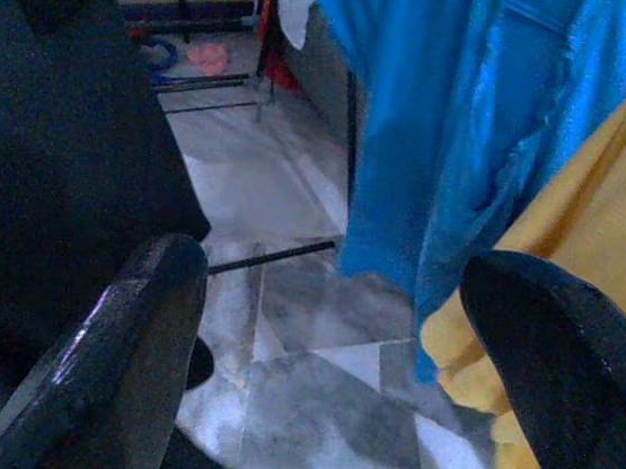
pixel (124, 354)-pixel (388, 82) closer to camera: pixel (124, 354)
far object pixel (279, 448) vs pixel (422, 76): pixel (279, 448)
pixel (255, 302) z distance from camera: 91.8 cm
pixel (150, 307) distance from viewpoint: 7.0 cm
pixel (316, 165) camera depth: 123.7 cm
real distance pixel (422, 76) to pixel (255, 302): 57.5 cm
